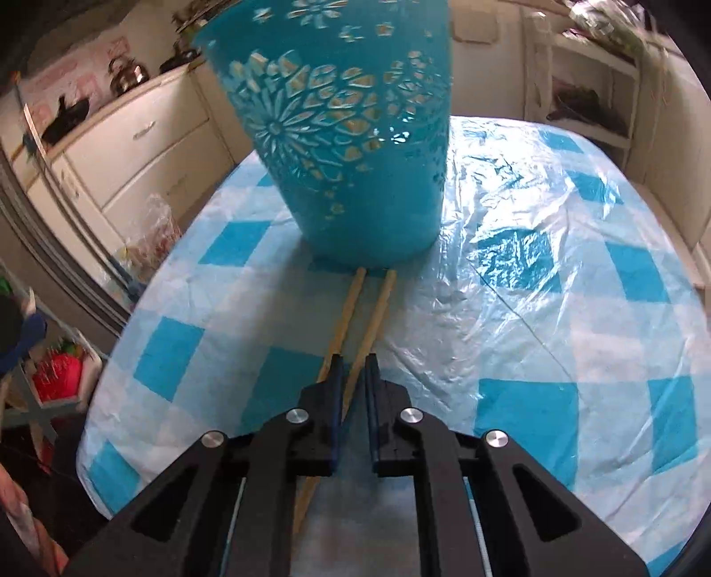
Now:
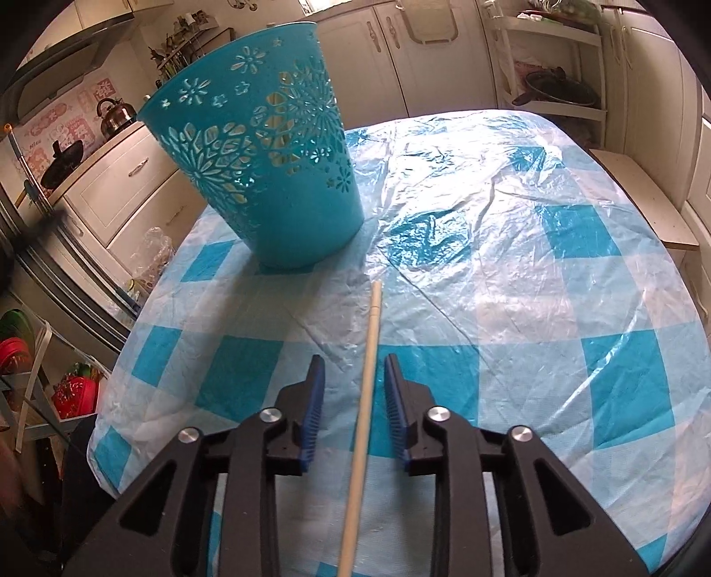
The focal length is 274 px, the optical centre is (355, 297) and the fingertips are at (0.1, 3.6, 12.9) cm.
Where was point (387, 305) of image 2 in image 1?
[490, 332]
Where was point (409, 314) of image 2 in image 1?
[516, 345]
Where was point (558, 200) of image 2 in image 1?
[623, 239]
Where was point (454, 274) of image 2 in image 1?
[549, 304]
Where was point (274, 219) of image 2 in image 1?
[366, 209]
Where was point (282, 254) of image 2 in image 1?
[359, 251]
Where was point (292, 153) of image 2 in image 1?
[416, 132]
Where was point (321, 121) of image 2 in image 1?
[444, 101]
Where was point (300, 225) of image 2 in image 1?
[393, 221]
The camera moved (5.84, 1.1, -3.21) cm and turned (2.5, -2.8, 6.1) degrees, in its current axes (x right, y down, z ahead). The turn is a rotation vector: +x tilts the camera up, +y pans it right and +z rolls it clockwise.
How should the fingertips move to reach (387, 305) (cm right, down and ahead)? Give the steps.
Same point in image 1: (490, 332)
Lens distortion: too large to triangulate
Depth by eye: about 15.4 cm
Right of the camera = (x - centre x) * depth / focal length = (387 - 355) * 15.4 / 274 = 1.8 cm
Down from the camera = (y - centre y) * depth / focal length = (305 - 297) * 15.4 / 274 = 0.4 cm
Offset = (right, down, depth) - fingertips = (1.8, 0.4, 15.4) - (0.1, 3.6, 12.9) = (1.7, -3.2, 2.5) cm
Between the fingers? no
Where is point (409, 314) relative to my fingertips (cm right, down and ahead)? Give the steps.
Same point in image 1: (516, 345)
Lens distortion: too large to triangulate
Depth by eye: about 14.6 cm
Right of the camera = (x - centre x) * depth / focal length = (409 - 355) * 14.6 / 274 = 2.9 cm
Down from the camera = (y - centre y) * depth / focal length = (314 - 297) * 14.6 / 274 = 0.9 cm
Offset = (right, down, depth) - fingertips = (2.9, 0.9, 14.6) - (0.1, 3.6, 12.9) = (2.8, -2.7, 1.7) cm
Between the fingers? no
